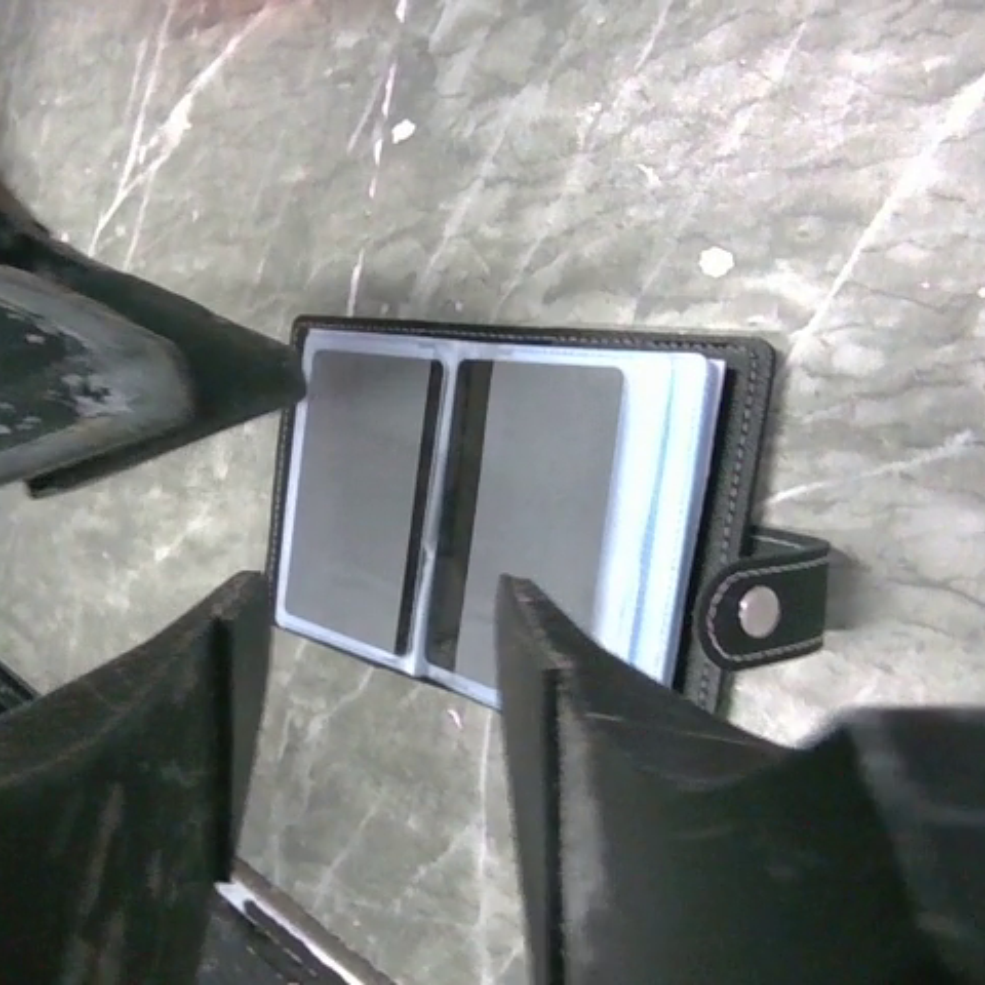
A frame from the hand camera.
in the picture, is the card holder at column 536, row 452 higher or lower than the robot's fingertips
higher
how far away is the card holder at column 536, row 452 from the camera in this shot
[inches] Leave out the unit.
8.9
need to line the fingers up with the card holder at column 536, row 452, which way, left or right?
right
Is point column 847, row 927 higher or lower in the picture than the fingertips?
lower
